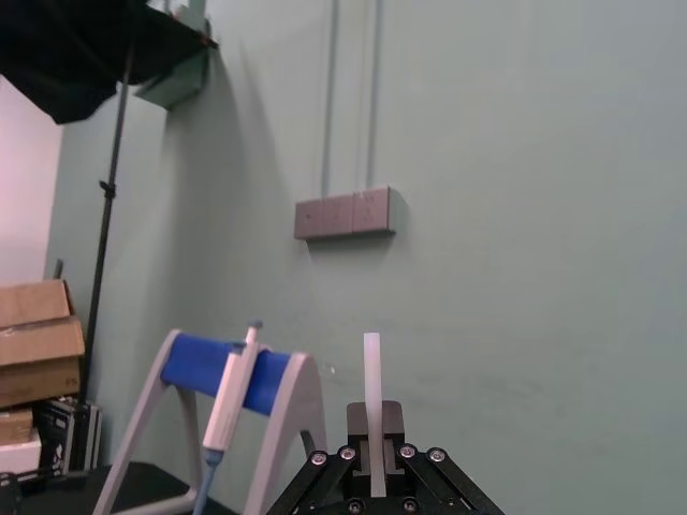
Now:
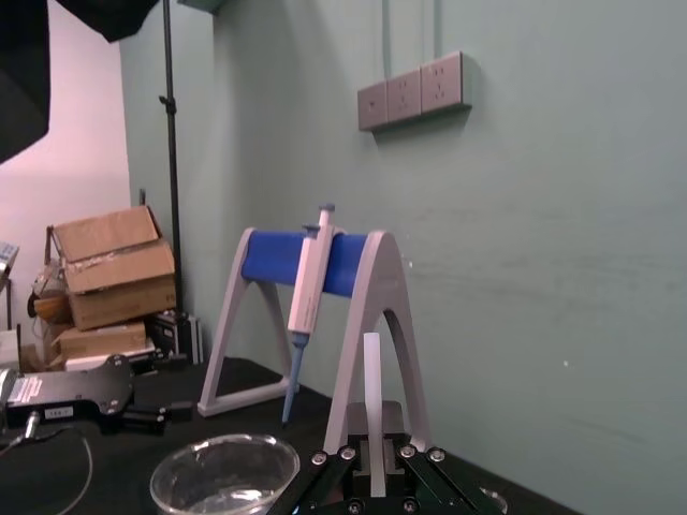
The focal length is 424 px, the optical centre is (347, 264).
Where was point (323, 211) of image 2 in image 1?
[251, 328]
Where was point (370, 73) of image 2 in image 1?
[309, 190]
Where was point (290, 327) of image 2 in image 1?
[205, 443]
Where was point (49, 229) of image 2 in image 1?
out of view
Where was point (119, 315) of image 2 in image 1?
[6, 400]
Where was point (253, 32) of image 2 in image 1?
[204, 133]
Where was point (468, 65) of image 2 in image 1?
[394, 198]
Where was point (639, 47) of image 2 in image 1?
[526, 208]
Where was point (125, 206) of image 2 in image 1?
[36, 278]
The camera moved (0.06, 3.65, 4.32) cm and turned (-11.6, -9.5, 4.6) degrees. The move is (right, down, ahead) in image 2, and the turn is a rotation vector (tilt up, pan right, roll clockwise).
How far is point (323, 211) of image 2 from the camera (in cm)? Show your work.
In image 1: (251, 328)
Lens distortion: small
Without the rotation = (251, 328) rotated by (11.6, 9.5, -4.6) degrees = (325, 246)
Disparity in y = 246 − 211 = 35 px
Pixels from centre = 246 − 264 = -18 px
Depth = (focal length × move down − pixels from centre × move ahead) ÷ disparity = (424 × 3.65 − (-18) × 4.32) ÷ 35 = (1547.6 − (-77.76)) ÷ 35 = 1625.36 ÷ 35 = 46.4 cm
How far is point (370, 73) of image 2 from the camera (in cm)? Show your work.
In image 1: (309, 190)
Lens distortion: small
Without the rotation = (309, 190) rotated by (11.6, 9.5, -4.6) degrees = (370, 98)
Disparity in y = 98 − 73 = 25 px
Pixels from centre = 98 − 264 = -166 px
Depth = (focal length × move down − pixels from centre × move ahead) ÷ disparity = (424 × 3.65 − (-166) × 4.32) ÷ 25 = (1547.6 − (-717.12)) ÷ 25 = 2264.72 ÷ 25 = 90.6 cm
